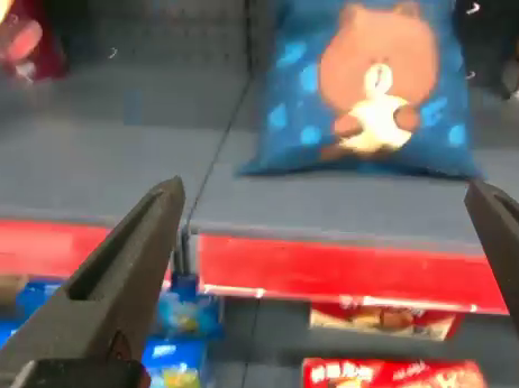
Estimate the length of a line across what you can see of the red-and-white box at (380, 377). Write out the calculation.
Actual size ≈ 23.5 cm
Endpoints: (302, 376), (484, 380)
Size in the image = √((484 - 302)² + (380 - 376)²) = 182 px
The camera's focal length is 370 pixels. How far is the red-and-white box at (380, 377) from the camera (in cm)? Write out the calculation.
Depth = focal length · actual size / size in the image = 370 · 23.5 / 182 = 47.8 cm
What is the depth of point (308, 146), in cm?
25.0
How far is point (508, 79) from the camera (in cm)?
41.4
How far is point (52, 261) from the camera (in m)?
0.274
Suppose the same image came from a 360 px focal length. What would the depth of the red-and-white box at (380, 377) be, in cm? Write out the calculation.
Depth = focal length · actual size / size in the image = 360 · 23.5 / 182 = 46.5 cm
